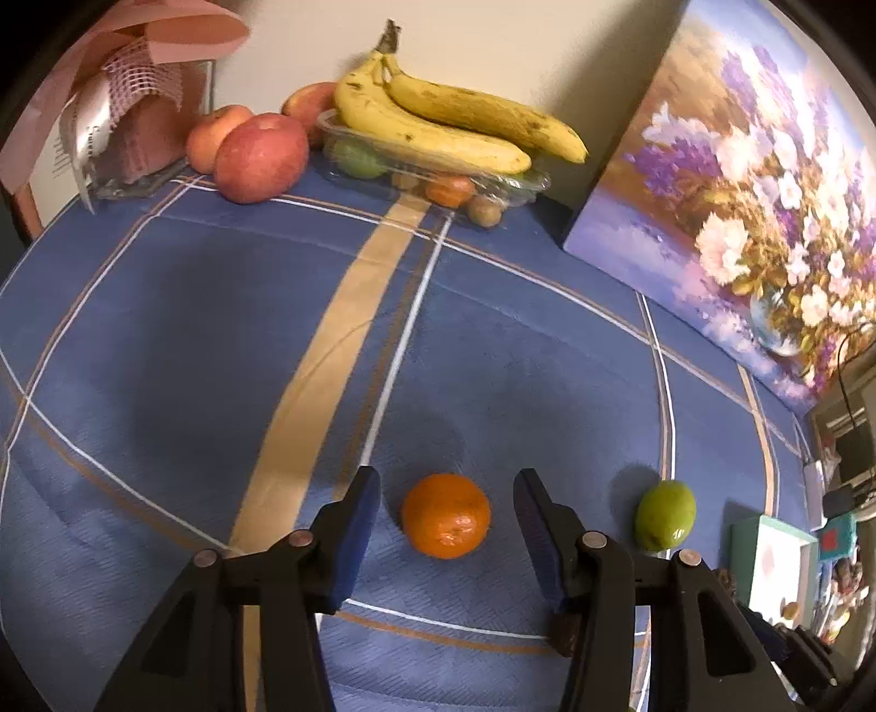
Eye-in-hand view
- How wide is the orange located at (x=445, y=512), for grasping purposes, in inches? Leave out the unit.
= 1.4
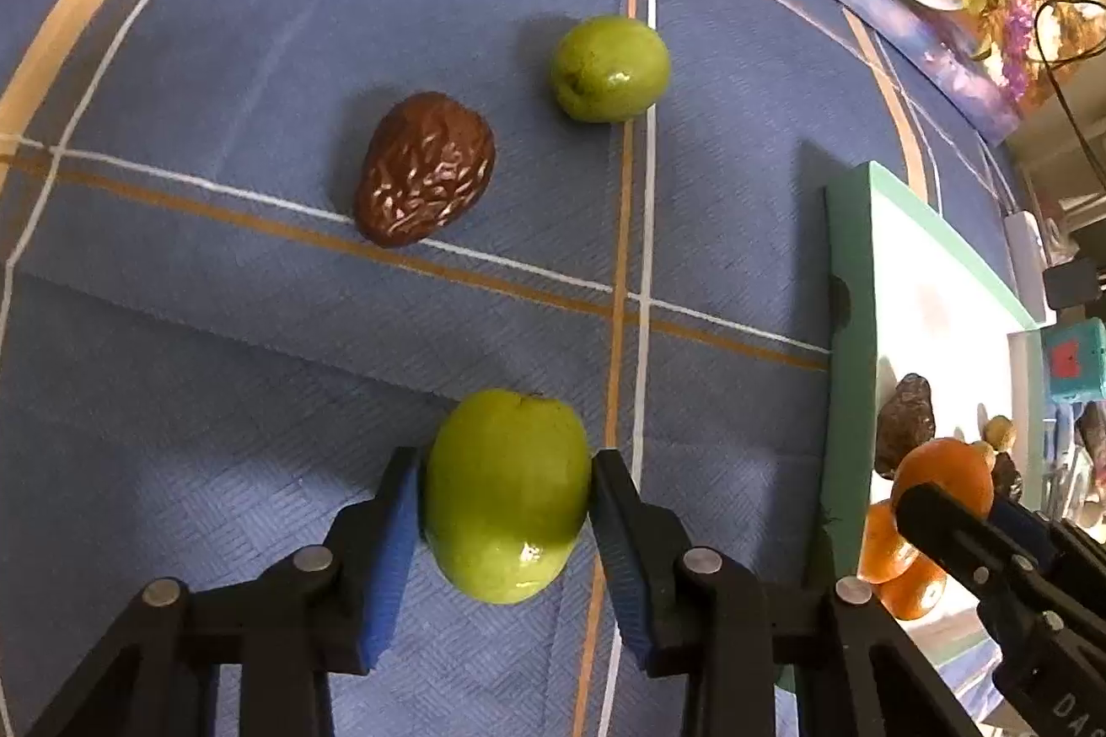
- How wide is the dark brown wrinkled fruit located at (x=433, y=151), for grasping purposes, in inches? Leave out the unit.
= 1.2
